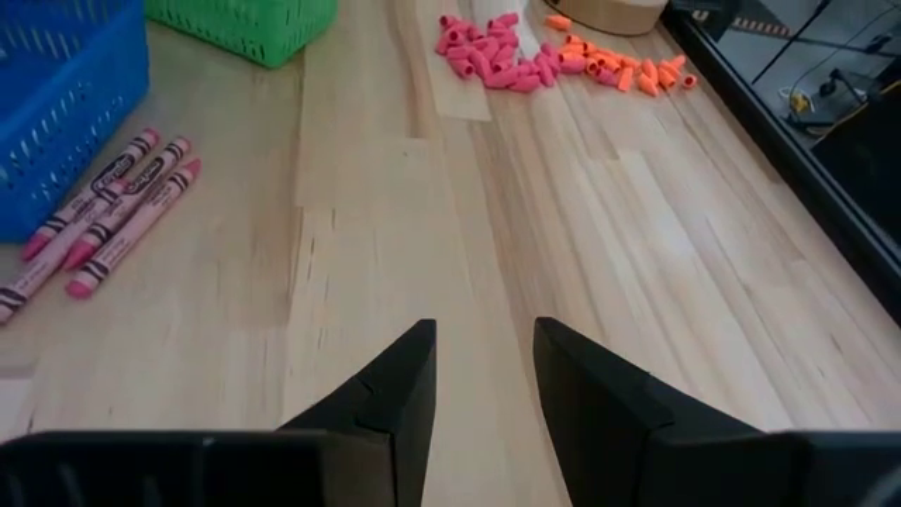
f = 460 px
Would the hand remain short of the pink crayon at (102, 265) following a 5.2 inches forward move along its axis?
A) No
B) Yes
A
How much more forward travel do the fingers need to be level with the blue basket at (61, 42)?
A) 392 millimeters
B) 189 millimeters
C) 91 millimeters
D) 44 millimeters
B
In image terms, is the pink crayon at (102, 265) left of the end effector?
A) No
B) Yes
B
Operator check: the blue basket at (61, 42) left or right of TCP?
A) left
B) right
A
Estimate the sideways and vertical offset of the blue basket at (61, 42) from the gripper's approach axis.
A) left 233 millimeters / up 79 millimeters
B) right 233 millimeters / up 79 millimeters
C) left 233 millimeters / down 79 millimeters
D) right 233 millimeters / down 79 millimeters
A
